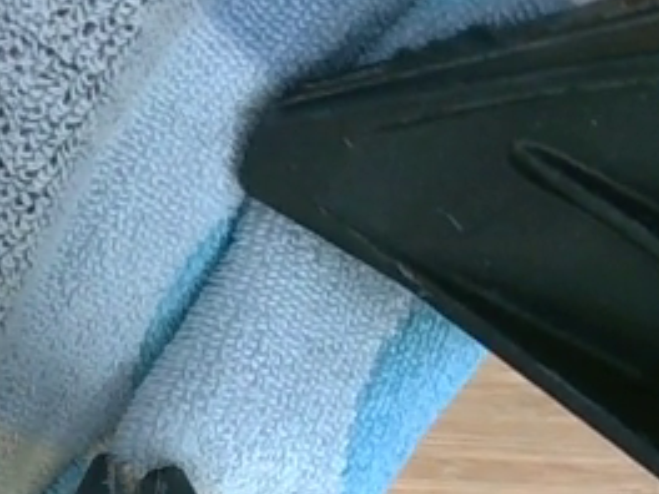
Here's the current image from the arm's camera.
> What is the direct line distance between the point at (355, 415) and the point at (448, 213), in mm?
40 mm
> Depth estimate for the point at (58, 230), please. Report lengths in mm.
138 mm
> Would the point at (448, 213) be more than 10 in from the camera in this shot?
No
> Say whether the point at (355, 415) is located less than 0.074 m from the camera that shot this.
No
